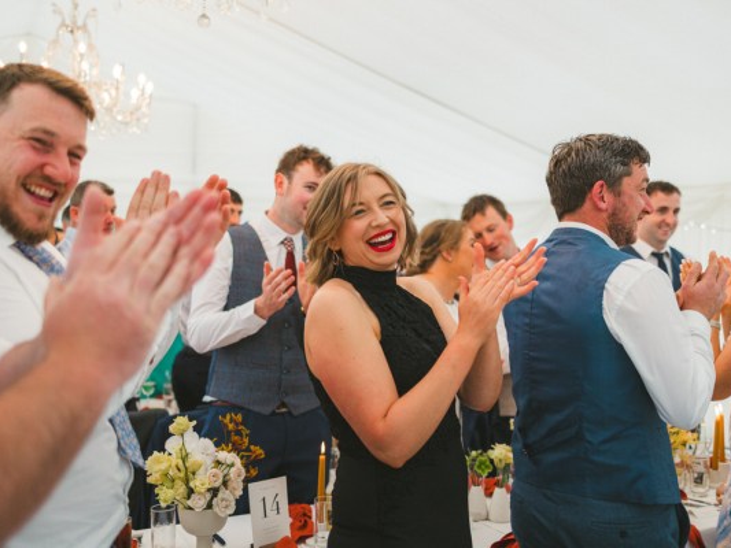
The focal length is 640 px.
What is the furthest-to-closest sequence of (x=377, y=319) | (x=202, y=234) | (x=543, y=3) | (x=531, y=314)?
(x=543, y=3)
(x=531, y=314)
(x=377, y=319)
(x=202, y=234)

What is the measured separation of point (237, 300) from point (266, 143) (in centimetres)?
838

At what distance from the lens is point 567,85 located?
5.29 metres

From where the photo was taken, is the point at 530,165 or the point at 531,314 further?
the point at 530,165

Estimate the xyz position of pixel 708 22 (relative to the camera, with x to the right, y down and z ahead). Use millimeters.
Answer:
(2121, -1557, 3903)

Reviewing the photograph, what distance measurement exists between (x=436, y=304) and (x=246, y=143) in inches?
376

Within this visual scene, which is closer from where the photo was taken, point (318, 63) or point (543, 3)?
point (543, 3)

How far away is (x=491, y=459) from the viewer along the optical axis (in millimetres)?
2414

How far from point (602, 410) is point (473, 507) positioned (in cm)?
82

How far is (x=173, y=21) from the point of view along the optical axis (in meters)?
6.79

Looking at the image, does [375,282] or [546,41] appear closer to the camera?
[375,282]

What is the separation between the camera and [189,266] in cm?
63

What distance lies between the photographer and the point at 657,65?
4586mm

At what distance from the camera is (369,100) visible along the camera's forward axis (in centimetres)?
722

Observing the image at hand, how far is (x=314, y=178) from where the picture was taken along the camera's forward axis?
8.92 ft

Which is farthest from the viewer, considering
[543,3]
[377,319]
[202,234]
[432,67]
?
[432,67]

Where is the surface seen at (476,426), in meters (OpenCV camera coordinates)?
(0.65, 0.89, 3.70)

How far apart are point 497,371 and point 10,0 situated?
314 inches

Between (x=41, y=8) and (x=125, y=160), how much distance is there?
9.78 ft

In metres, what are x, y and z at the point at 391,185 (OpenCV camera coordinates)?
(0.07, -0.23, 1.64)

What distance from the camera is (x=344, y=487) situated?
150 cm

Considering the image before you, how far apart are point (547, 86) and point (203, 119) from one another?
7065mm

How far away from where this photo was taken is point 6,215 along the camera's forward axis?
120 centimetres
